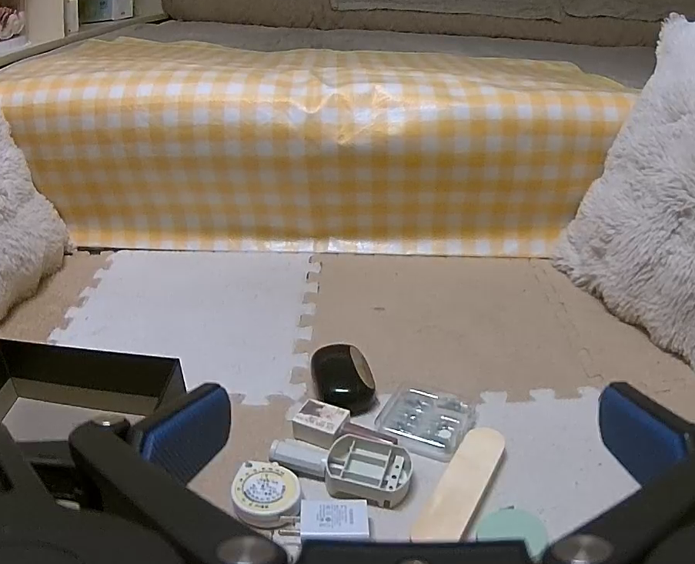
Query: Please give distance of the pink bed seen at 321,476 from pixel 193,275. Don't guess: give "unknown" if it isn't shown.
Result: unknown
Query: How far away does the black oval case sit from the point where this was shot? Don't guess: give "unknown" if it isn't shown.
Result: ~49.9 cm
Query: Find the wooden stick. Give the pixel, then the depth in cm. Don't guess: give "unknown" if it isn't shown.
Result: 460,482, 41.3 cm
